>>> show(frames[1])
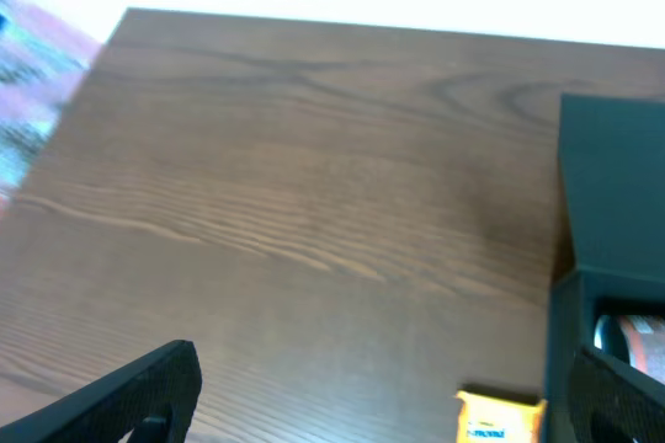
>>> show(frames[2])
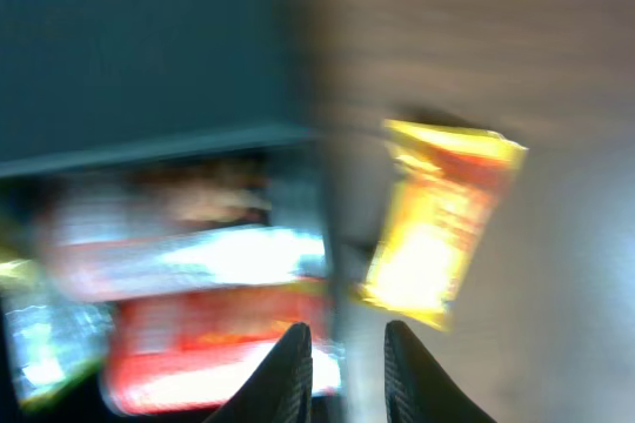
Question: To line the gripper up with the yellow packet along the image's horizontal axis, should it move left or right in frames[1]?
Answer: Right.

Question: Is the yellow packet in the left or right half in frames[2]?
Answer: Right.

